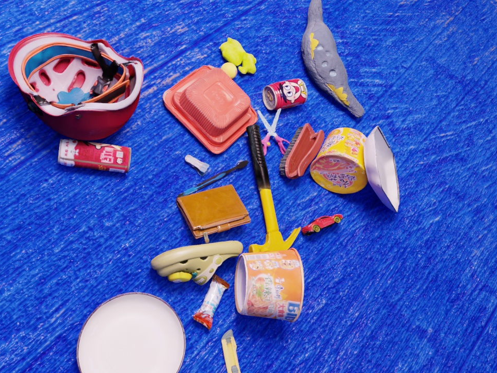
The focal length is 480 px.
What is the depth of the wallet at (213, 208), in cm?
100.1
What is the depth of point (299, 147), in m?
1.09
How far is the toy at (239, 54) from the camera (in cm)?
116.7
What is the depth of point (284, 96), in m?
1.13
